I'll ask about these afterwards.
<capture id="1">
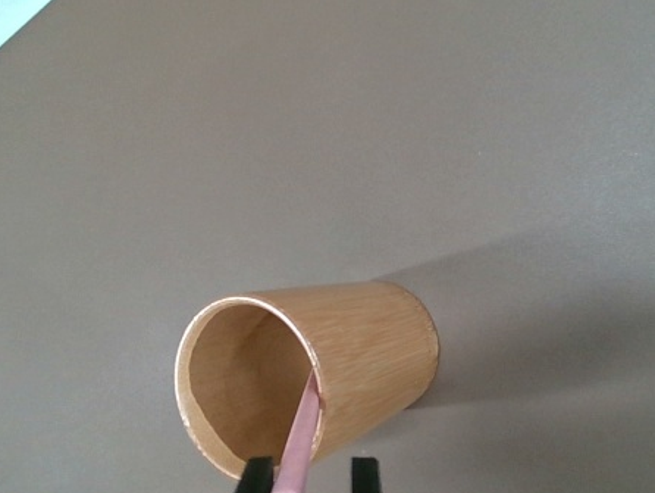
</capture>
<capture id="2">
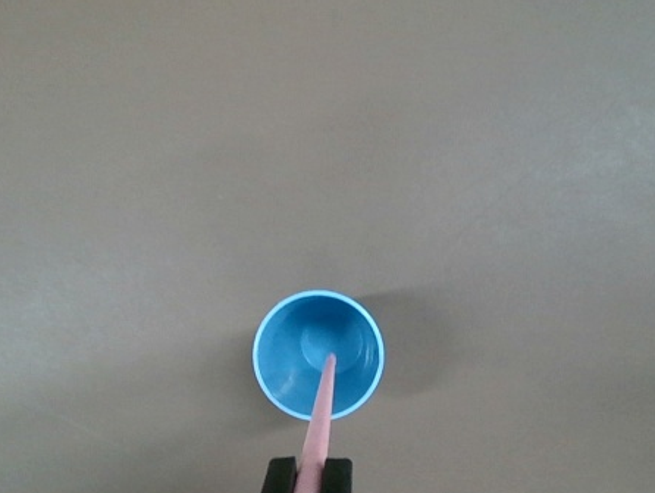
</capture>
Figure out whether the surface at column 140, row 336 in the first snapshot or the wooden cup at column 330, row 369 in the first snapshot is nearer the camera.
the wooden cup at column 330, row 369 in the first snapshot
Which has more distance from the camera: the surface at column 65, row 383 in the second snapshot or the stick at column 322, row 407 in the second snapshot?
the surface at column 65, row 383 in the second snapshot
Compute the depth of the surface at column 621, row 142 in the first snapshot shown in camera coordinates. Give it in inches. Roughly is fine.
11 inches
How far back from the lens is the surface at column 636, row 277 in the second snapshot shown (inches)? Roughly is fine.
17 inches
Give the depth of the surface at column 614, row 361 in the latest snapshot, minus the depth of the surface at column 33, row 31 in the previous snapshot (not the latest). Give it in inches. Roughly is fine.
-4 inches
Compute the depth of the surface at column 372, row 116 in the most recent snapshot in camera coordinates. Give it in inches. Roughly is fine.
18 inches
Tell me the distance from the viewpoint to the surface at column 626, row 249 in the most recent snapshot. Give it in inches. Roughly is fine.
17 inches
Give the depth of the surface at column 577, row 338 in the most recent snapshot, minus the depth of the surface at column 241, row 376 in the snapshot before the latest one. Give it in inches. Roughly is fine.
5 inches
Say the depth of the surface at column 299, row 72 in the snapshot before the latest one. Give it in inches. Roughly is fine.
15 inches
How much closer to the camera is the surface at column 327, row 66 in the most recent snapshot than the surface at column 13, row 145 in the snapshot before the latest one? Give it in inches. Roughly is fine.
3 inches
